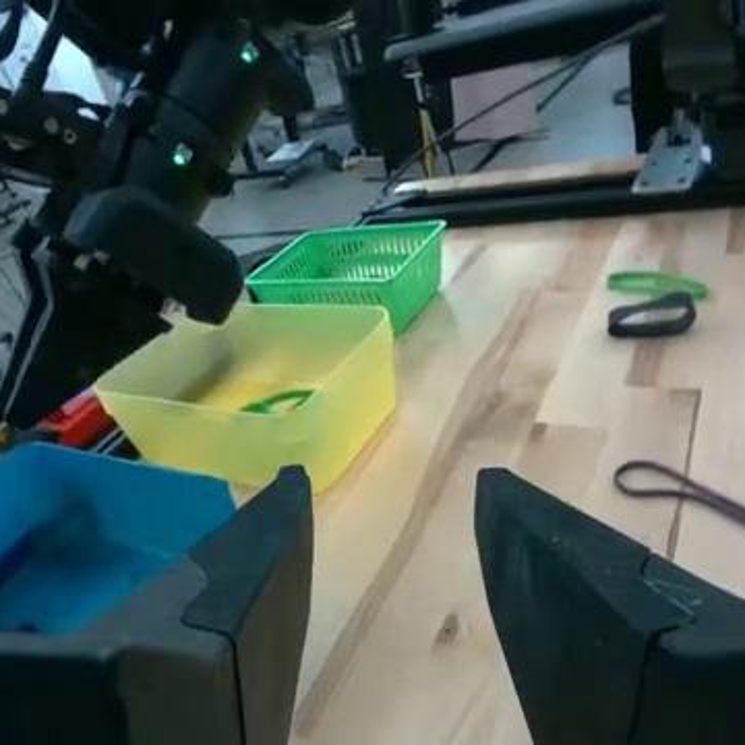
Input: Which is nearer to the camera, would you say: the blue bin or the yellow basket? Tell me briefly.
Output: Going with the blue bin.
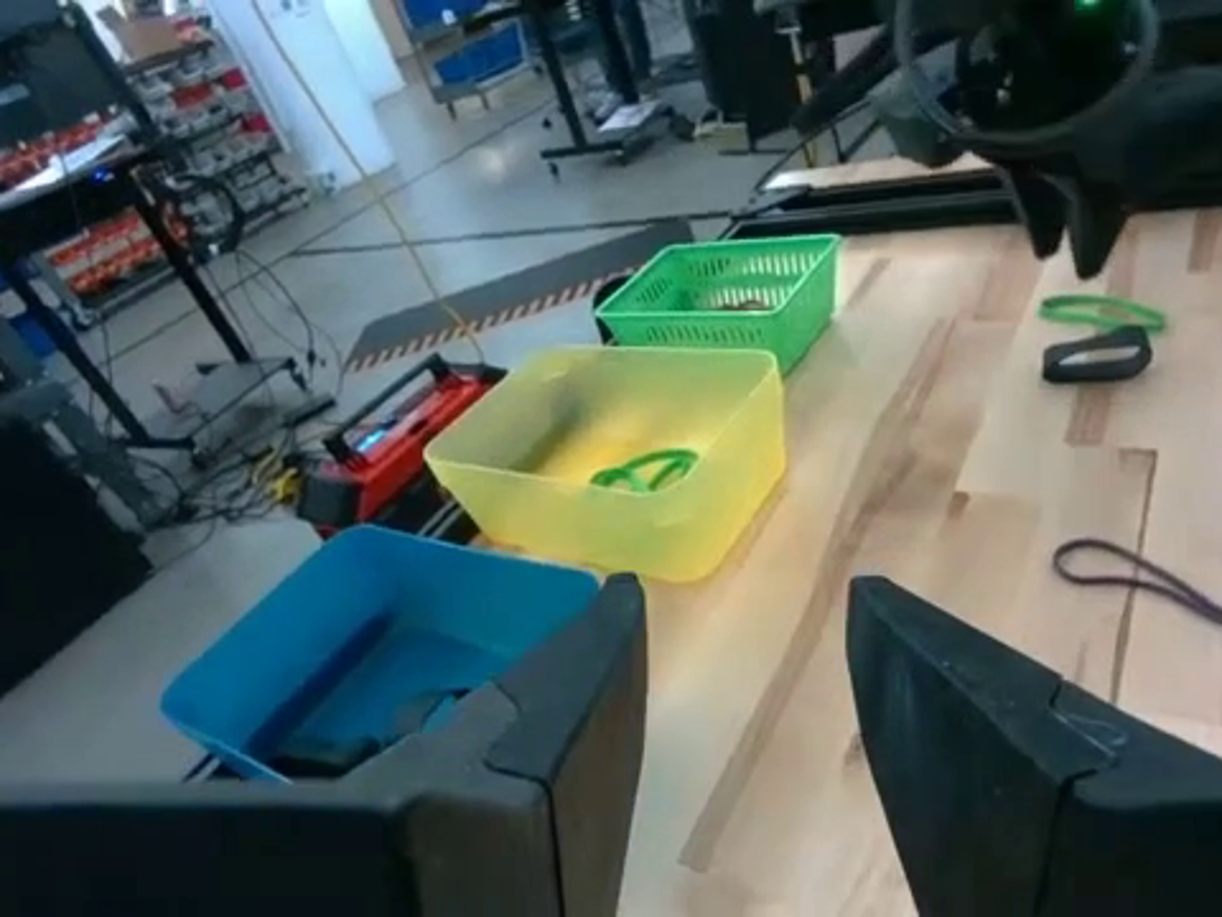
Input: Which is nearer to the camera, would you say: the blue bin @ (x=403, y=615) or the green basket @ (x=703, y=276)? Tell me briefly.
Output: Going with the blue bin.
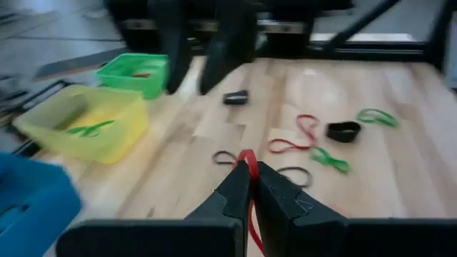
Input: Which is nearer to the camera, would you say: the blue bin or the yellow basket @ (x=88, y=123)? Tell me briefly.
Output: Going with the blue bin.
